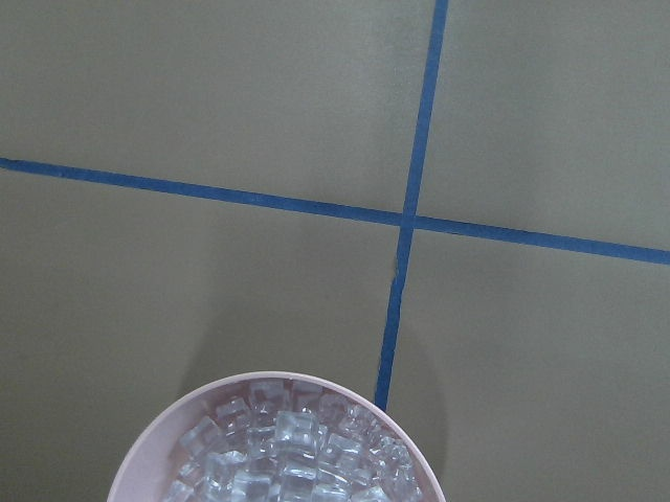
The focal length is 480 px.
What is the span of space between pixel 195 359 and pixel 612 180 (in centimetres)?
34.8

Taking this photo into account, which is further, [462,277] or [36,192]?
[36,192]

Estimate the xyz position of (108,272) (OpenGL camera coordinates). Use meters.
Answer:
(-0.185, -0.019, -0.393)

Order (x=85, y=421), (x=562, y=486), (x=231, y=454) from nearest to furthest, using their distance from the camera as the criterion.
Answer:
(x=231, y=454)
(x=562, y=486)
(x=85, y=421)

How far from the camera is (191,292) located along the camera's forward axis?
38.6 centimetres

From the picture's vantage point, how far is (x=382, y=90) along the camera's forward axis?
0.385 metres

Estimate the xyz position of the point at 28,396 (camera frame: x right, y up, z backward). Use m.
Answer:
(-0.249, -0.120, -0.390)

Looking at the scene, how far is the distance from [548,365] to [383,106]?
0.233 metres

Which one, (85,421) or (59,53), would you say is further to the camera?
(59,53)

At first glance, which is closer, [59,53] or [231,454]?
[231,454]

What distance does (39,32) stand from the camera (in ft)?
1.371

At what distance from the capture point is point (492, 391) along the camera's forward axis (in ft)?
1.175

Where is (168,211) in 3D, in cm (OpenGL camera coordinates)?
(-13.6, 3.1, -39.3)

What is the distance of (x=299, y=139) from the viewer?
38.8 cm

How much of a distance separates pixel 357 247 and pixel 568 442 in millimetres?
210

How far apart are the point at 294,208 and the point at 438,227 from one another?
113 millimetres

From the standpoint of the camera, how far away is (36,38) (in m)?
0.417

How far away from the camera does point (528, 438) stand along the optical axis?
35.3 centimetres

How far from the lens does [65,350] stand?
0.391m

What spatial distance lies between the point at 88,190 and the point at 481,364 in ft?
1.125

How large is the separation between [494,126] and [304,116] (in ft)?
0.490

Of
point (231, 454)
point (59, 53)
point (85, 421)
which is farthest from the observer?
point (59, 53)

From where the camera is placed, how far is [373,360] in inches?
14.48
